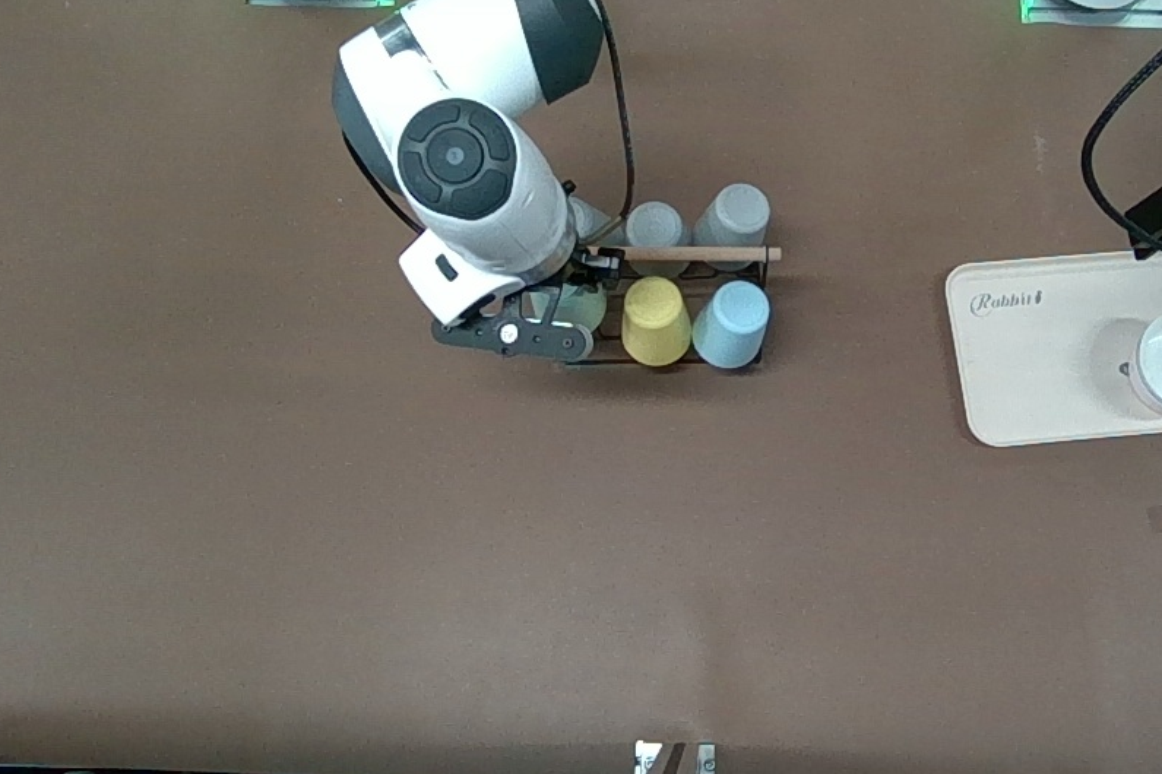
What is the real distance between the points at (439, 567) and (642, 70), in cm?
65.9
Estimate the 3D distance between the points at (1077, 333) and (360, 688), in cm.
88.5
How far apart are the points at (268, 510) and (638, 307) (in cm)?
47.9
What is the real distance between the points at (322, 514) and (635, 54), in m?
0.68
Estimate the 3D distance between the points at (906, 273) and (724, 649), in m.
0.48
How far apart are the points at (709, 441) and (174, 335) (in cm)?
64.3
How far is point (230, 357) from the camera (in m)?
1.10
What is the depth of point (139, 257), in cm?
114.5
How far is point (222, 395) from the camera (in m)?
1.09
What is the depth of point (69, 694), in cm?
98.9
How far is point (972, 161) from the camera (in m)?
1.19
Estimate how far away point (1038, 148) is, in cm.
119.2
